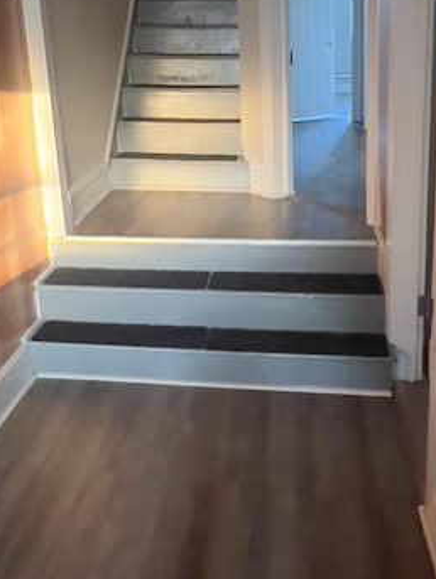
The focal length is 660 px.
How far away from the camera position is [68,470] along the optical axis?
2344mm

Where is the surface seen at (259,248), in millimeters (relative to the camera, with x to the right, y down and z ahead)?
(186, -197, 3018)

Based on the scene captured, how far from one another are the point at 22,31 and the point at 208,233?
124cm

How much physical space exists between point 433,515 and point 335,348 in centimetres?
85

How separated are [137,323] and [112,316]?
117 millimetres

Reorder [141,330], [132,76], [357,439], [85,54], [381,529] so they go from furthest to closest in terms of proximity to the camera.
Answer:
[132,76] > [85,54] > [141,330] > [357,439] > [381,529]

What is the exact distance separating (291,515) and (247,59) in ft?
8.12

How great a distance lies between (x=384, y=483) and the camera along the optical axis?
2207 mm

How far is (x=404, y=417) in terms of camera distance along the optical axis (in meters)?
2.52

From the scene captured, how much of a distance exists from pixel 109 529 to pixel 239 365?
0.86m

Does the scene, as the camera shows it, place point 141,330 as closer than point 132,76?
Yes

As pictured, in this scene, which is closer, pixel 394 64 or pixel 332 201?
pixel 394 64

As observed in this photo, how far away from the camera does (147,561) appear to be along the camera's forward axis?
196cm

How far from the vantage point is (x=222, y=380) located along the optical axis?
2758 mm

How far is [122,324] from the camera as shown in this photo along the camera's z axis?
2.95 metres

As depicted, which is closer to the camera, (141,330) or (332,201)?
(141,330)

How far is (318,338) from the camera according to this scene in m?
2.77

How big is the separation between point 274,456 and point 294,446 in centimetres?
9

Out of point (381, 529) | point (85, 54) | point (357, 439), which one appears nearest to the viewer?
point (381, 529)

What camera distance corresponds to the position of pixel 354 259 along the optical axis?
298 centimetres

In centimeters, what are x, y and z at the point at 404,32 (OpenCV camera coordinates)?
(68, -94, 232)

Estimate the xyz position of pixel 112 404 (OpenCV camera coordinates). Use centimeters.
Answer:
(-42, 44, 270)

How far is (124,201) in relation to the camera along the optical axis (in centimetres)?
372
